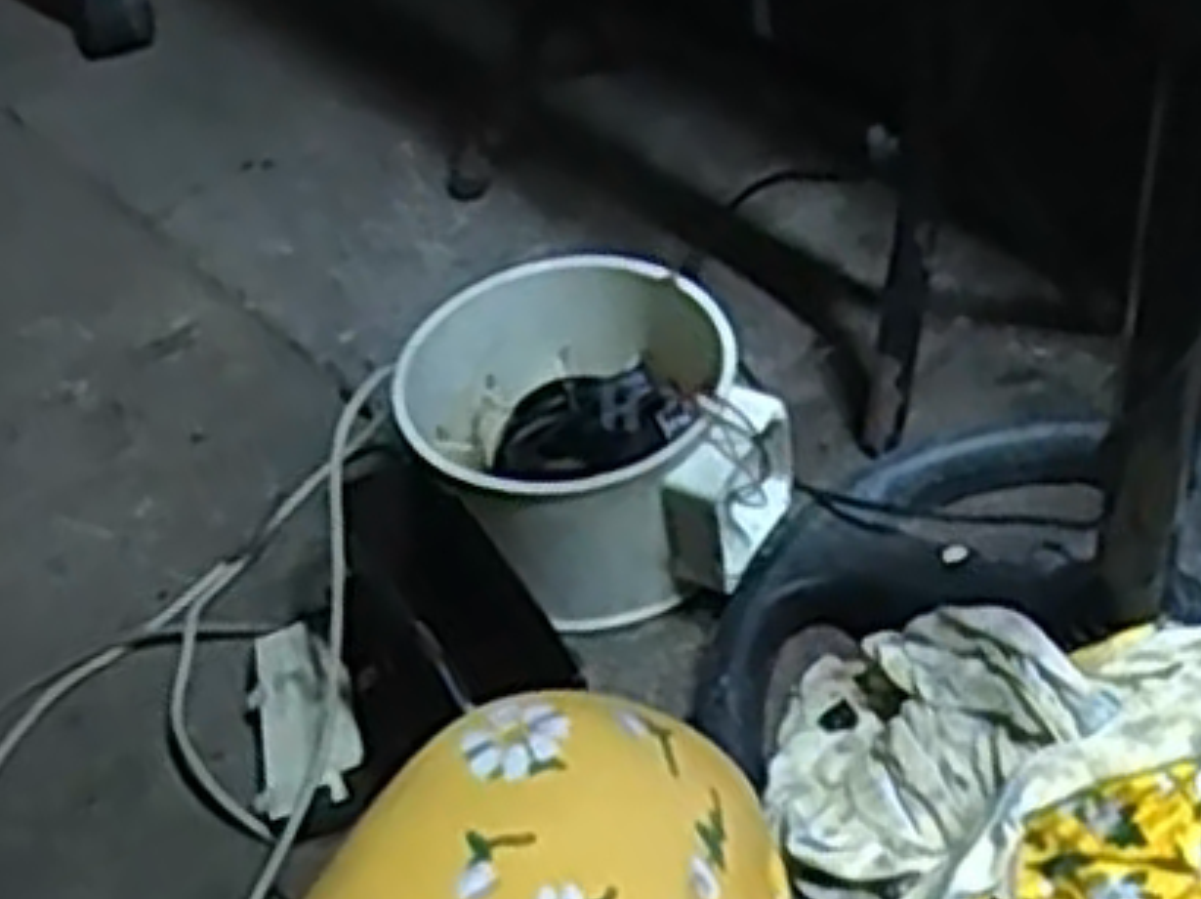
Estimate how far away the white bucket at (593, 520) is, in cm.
103.0
